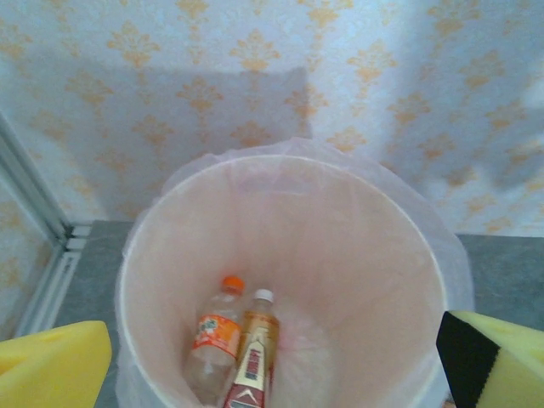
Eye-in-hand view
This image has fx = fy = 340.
Is the orange label at 218,331 left or right of the robot hand?
Answer:
I'm going with left.
Along the direction of approach, how far does the orange label at 218,331 lie ahead of the tips?
Answer:
Around 23.8cm forward.
